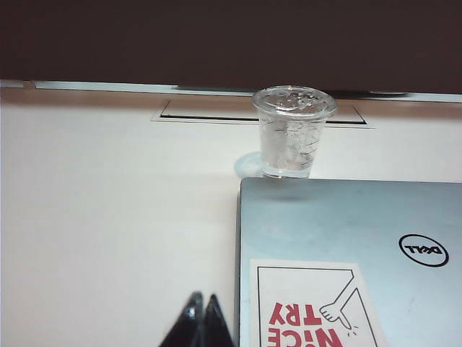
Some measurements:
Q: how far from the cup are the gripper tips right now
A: The gap is 27.4 cm.
